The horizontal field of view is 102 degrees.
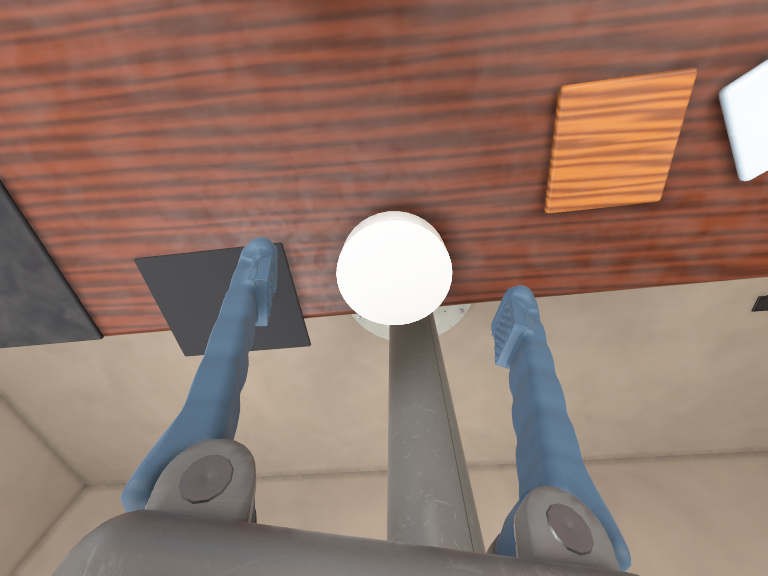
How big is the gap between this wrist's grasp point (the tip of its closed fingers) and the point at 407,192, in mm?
252

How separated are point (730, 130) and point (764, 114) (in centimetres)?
2.8

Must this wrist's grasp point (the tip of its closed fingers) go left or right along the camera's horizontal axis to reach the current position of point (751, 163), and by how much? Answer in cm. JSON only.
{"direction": "right", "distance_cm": 42.2}

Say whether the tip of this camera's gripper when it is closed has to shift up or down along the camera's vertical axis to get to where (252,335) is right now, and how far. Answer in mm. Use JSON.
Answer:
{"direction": "down", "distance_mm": 20}

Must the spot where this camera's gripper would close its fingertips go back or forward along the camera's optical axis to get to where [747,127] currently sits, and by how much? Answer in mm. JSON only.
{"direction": "forward", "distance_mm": 165}

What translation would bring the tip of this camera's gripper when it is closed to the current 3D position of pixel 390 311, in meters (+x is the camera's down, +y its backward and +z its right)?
(0.033, -0.246, 0.005)

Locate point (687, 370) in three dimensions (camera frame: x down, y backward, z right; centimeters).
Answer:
(39.0, -146.5, 143.6)

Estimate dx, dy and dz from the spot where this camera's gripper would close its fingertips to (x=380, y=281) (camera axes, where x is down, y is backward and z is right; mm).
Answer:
(-7, -225, -8)

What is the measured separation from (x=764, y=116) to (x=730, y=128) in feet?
0.094

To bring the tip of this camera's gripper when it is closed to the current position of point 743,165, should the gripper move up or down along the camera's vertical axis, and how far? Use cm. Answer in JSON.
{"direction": "up", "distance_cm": 14.2}

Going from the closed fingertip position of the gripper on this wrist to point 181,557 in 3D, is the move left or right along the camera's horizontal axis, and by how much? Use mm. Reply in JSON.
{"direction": "left", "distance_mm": 32}

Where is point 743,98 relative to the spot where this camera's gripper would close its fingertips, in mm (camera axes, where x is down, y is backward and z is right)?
(-201, -153, 379)

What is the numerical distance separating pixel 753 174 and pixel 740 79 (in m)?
0.111

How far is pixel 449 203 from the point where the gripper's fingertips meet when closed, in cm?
26.2

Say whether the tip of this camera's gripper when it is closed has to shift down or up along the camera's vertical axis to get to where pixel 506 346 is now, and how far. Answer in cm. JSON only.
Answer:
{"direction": "down", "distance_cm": 2.9}

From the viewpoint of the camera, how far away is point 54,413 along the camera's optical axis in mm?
1706

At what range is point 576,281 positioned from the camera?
0.449 metres

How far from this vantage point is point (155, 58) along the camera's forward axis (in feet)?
1.103

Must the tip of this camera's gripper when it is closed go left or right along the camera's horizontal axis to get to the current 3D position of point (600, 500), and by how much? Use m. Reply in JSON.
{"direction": "right", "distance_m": 0.049}

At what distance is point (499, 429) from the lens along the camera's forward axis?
1.685 meters
